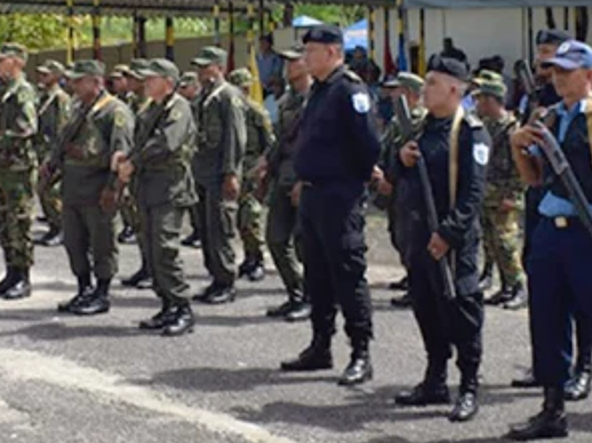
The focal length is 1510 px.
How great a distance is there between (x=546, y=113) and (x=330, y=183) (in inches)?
65.9

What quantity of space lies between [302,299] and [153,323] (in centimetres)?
118

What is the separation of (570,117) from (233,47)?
67.0 ft

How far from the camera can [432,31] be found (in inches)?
1049

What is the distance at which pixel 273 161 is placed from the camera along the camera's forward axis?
32.4 ft

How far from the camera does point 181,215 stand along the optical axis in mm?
10225

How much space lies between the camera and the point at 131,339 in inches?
385

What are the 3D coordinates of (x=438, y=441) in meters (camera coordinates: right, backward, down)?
(0.67, -7.13, 1.04)

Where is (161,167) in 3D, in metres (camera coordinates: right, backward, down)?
(-0.89, -10.03, -0.36)

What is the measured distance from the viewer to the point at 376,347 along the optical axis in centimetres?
951

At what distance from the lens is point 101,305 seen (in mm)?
10879

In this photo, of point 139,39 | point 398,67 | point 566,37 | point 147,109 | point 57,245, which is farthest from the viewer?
point 139,39

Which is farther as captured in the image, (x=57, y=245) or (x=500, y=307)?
(x=57, y=245)

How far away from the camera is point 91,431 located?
7350mm

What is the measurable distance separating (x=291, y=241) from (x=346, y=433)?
3.76 m

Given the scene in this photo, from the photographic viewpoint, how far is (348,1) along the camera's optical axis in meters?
22.1

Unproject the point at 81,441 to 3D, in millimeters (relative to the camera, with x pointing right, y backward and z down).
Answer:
(-1019, -7162, 1048)

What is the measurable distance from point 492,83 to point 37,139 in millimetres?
5309

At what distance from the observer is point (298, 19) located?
99.8 feet

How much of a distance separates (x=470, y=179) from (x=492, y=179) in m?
3.45

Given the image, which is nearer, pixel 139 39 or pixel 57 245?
pixel 57 245

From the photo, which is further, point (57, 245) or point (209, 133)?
point (57, 245)

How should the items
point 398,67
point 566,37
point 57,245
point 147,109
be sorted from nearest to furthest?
point 566,37 < point 147,109 < point 57,245 < point 398,67
